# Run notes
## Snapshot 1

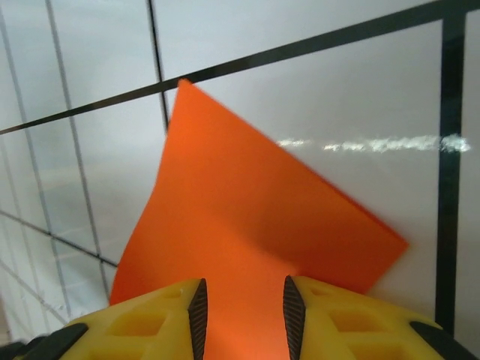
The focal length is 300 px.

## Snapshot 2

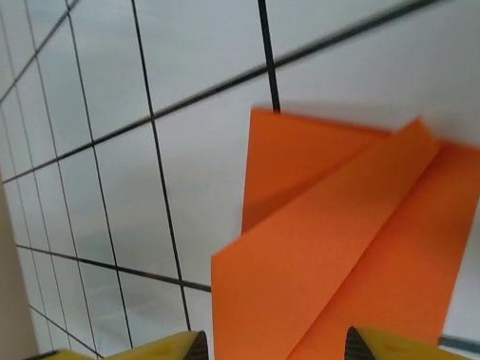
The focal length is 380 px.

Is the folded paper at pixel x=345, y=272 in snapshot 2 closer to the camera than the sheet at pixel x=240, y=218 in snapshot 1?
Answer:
no
